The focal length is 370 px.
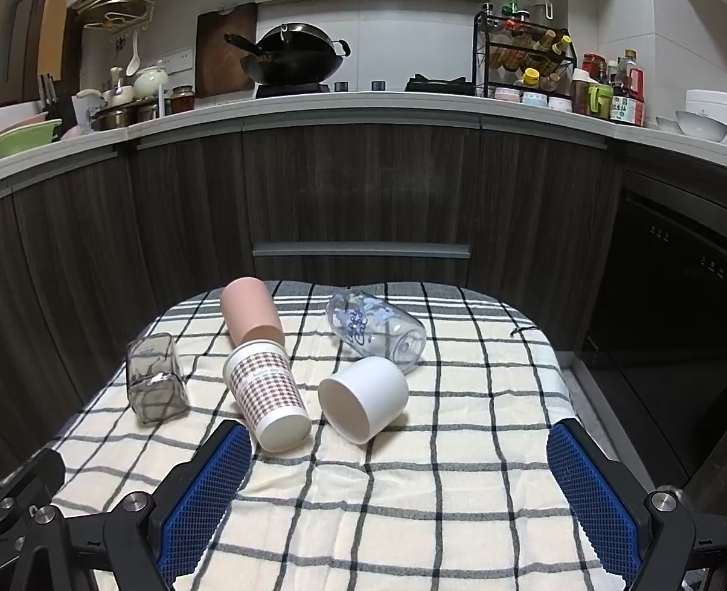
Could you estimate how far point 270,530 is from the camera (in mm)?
241

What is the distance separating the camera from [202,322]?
53.3 cm

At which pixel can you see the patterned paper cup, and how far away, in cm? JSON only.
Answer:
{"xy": [267, 393], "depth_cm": 31.2}

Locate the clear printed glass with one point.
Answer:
[378,329]

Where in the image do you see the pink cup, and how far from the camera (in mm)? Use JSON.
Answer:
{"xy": [252, 314], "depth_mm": 433}

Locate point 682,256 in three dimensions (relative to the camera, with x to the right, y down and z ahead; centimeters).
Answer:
(65.9, -9.5, 56.0)

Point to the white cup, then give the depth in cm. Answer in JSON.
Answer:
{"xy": [363, 399], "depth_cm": 30.0}

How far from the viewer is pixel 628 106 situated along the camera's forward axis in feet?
2.42

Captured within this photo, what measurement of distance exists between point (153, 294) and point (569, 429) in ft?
4.12

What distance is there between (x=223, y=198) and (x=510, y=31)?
1.07 m

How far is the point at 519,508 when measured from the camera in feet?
0.81

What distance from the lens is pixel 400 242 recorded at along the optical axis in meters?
0.97

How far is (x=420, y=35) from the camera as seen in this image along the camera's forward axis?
3.869 feet

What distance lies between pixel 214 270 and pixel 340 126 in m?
0.55

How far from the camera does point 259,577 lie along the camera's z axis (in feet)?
0.66

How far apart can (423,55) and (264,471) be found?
1.46 meters

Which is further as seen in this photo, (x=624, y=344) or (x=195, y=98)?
(x=195, y=98)

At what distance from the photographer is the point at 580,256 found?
932 mm

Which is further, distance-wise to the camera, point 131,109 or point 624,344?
point 131,109

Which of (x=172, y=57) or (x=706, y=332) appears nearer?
(x=706, y=332)

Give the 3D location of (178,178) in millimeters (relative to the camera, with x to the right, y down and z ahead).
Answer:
(-525, -333, 918)
